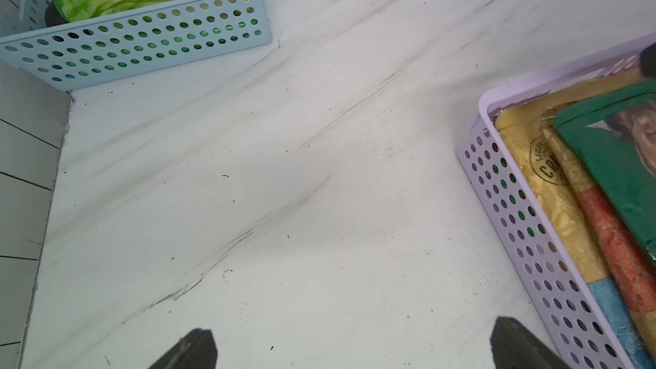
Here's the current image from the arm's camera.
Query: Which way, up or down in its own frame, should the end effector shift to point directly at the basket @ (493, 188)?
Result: down
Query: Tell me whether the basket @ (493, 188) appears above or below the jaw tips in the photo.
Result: above
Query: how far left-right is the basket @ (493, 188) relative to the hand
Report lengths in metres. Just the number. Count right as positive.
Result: 0.153
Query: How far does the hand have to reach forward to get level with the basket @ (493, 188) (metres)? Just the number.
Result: 0.172
